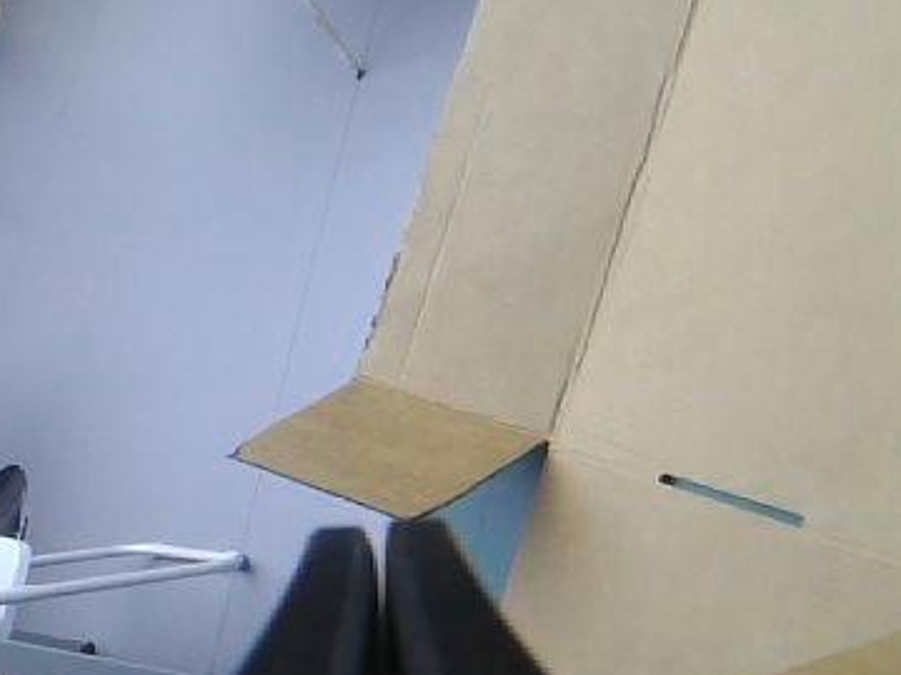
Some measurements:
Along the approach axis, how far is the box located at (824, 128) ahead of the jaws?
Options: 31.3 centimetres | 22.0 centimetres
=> 31.3 centimetres
